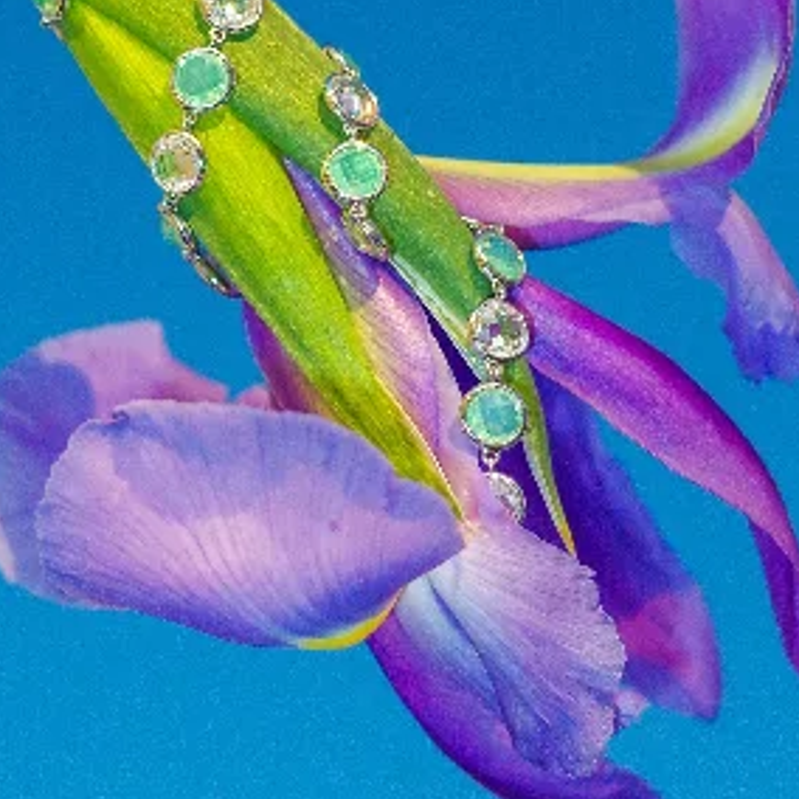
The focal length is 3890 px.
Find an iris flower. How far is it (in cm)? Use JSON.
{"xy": [451, 555], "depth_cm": 36.3}
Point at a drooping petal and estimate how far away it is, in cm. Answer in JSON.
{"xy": [707, 108], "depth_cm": 40.8}
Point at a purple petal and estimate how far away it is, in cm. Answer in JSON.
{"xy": [679, 445], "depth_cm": 38.8}
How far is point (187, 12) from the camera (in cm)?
38.2
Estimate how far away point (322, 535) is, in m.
0.352
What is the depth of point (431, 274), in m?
0.386
